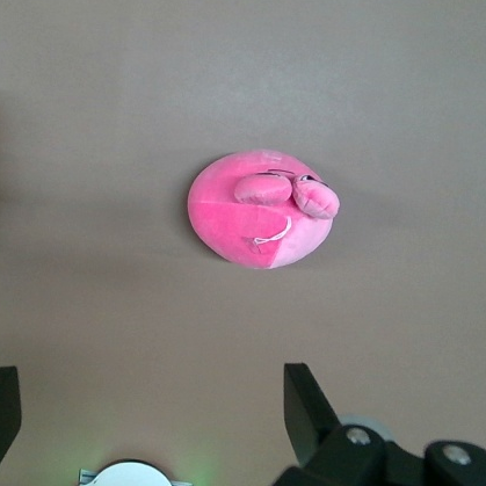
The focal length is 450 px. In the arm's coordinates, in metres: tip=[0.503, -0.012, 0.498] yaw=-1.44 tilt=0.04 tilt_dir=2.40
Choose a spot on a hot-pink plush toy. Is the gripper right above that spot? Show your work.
Hot-pink plush toy: at (261, 208)
Spot straight below the gripper: (183, 200)
Offset right in the image ≈ 0.091 m
Offset up in the image ≈ 0.010 m
Image right, in the arm's axes = (cos(yaw), sin(yaw)) = (cos(-1.44), sin(-1.44)) = (0.130, -0.991)
Image up, in the arm's axes = (-sin(yaw), cos(yaw)) = (0.991, 0.130)
Move = offset right × image right + offset up × image up = 0.091 × (0.130, -0.991) + 0.010 × (0.991, 0.130) = (0.022, -0.089) m
Goal = tip + move = (0.503, -0.012) + (0.022, -0.089) = (0.525, -0.101) m
Distance to move = √(0.022² + (-0.089)²) = 0.092 m
Lined up (within 0.02 m)? 0.092 ≥ 0.02, so no
